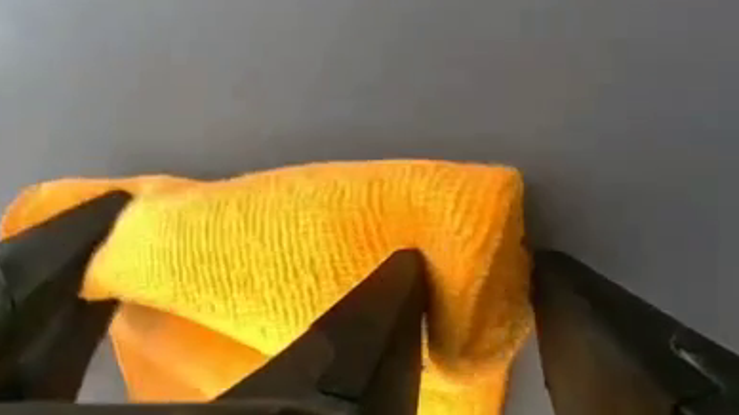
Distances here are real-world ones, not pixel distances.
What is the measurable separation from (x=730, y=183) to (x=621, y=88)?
0.021 metres

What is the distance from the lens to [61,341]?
0.172 m

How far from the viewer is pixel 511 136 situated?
0.343 ft

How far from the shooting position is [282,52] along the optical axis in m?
0.136

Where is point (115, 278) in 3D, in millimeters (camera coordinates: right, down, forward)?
(-61, 17, 156)

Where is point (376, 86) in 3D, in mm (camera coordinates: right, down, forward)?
(2, -24, 121)

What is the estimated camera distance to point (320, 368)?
0.067m

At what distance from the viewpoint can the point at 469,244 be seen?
10.2 centimetres

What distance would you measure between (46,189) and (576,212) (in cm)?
15.2

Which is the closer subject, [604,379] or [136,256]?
[604,379]

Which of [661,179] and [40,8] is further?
[40,8]

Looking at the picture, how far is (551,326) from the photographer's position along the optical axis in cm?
9.2

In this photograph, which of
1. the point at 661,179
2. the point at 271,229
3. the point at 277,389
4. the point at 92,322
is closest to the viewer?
the point at 277,389

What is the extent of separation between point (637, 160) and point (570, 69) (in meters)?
0.017

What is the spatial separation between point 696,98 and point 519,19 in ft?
0.098

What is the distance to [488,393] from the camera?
0.118 m

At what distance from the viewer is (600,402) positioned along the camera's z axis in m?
0.075

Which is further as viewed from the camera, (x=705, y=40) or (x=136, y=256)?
(x=136, y=256)

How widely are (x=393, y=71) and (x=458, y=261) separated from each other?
0.130 feet

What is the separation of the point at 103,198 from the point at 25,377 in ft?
0.163

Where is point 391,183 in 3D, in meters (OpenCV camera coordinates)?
(0.004, -0.004, 0.113)

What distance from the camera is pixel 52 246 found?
0.541 feet

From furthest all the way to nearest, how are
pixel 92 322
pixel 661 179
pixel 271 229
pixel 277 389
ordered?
pixel 92 322, pixel 271 229, pixel 661 179, pixel 277 389
